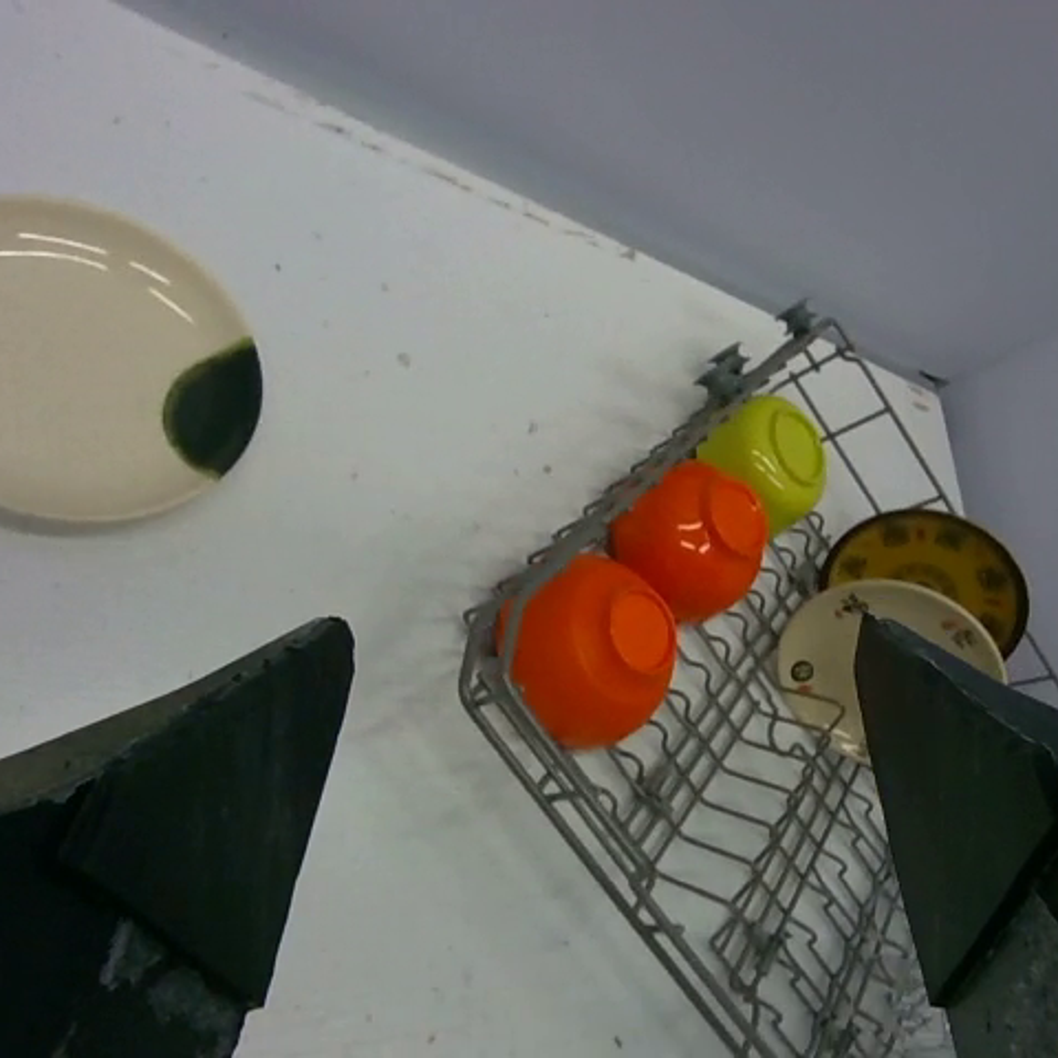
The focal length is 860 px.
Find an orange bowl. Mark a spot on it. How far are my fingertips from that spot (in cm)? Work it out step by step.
Where the fingertips would meet: pixel (594, 678), depth ≈ 14.8 cm
Orange bowl: pixel (596, 644), depth ≈ 44.2 cm
Forward = object depth - fingertip depth = 44.2 - 14.8 = 29.4 cm
Right of the fingertips ≈ -1.5 cm
Down from the fingertips ≈ 3.1 cm
Total distance = sqrt(forward^2 + right^2 + down^2) = sqrt(29.4^2 + (-1.5)^2 + 3.1^2) = 29.6 cm
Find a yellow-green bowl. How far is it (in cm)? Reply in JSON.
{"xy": [768, 446], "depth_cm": 60.0}
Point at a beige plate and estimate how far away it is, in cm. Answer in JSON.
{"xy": [91, 369], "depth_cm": 37.8}
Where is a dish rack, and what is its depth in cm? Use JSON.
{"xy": [732, 836], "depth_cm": 54.1}
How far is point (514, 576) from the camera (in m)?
0.49
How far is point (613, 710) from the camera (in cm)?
45.1
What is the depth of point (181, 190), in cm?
43.4
